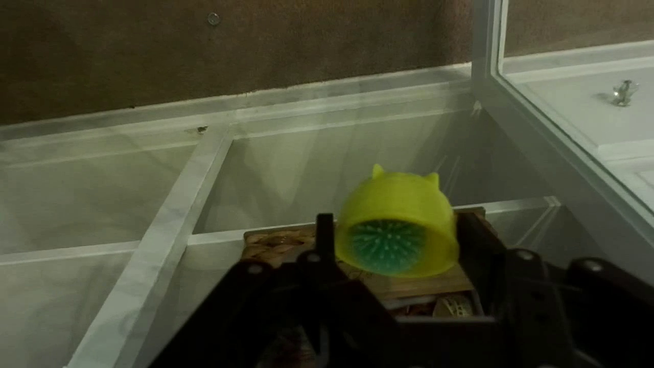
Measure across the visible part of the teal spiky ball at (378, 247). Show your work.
Real size ≈ 3.2 cm
Edge pixels: (351, 247), (423, 247)
Size in the image = 423 − 351 = 72 px
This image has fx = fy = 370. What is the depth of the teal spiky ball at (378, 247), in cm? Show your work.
Distance = focal length × real size / size in the image = 370 × 3.2 / 72 = 16.4 cm
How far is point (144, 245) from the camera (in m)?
0.466
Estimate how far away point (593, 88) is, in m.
0.590
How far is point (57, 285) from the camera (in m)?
0.544
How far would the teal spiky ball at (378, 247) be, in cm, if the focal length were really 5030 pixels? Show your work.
Distance = focal length × real size / size in the image = 5030 × 3.2 / 72 = 223.6 cm
